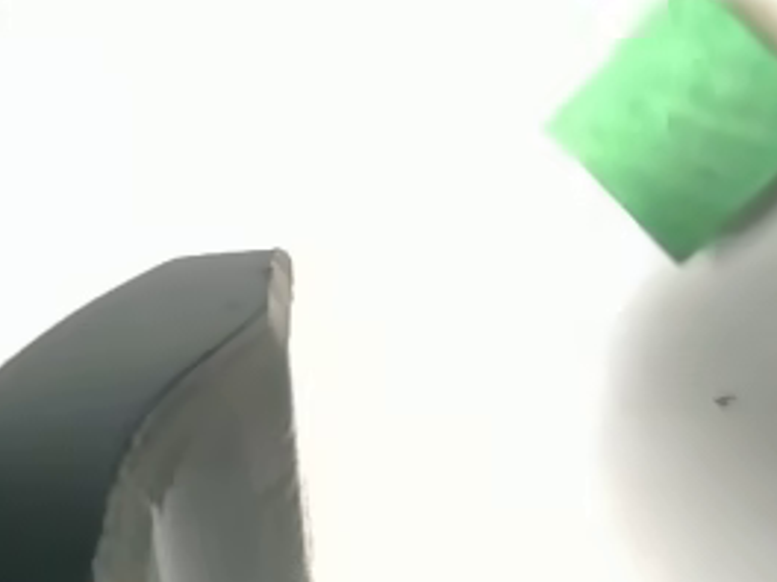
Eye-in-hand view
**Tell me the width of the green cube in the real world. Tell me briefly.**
About 38 millimeters.

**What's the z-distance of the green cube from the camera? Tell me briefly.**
Roughly 220 millimeters from the viewpoint.

